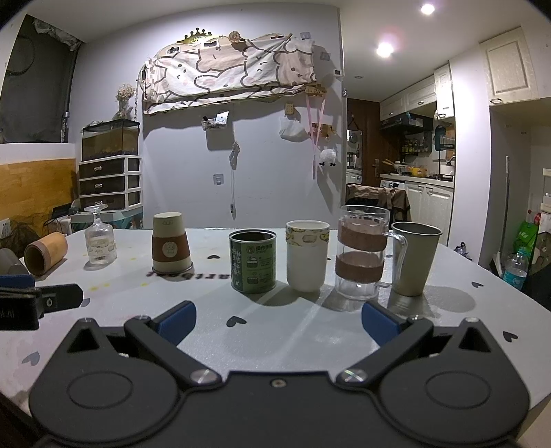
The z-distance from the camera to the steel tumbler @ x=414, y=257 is 0.32 m.
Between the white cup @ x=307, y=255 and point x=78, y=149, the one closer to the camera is the white cup @ x=307, y=255.
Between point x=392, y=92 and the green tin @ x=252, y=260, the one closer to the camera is the green tin @ x=252, y=260.
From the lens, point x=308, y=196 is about 1.32 m away.
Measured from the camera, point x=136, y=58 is 1.06 m away.
